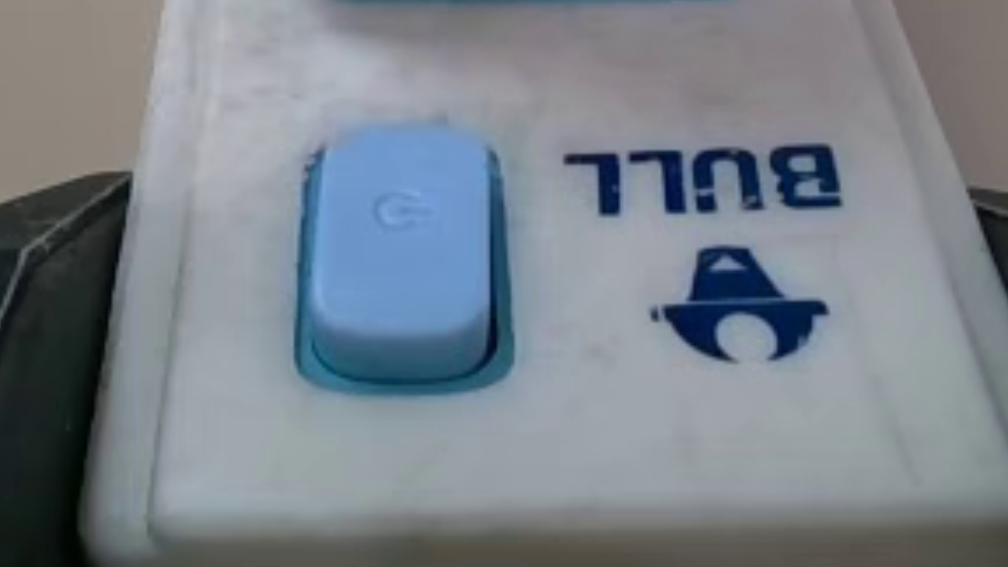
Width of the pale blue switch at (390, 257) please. 1.2 centimeters
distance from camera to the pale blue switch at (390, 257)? 8.0 centimeters
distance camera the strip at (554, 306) 8.3 centimeters
